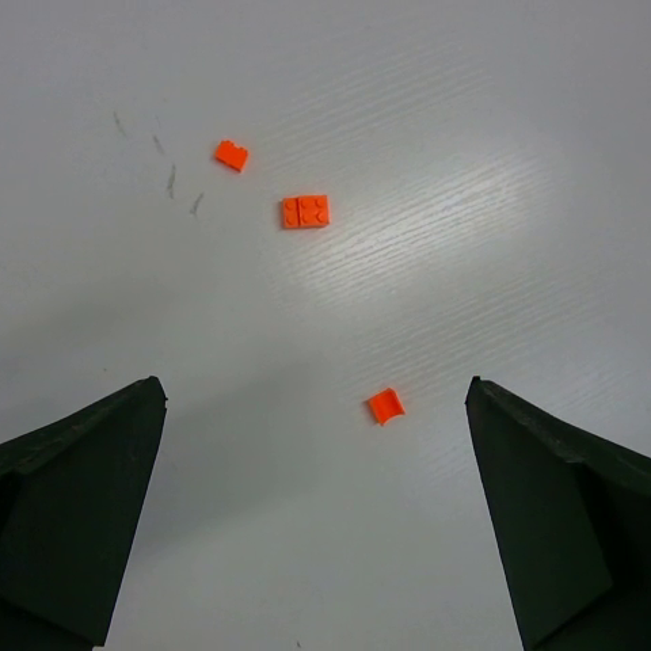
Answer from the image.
Figure out whether the orange lego at (x=384, y=406) lies left or right of the hand.
A) right B) left
=> A
From this vantage point, how far off is the orange lego at (x=384, y=406)?
A) 16.2 cm B) 30.7 cm
=> B
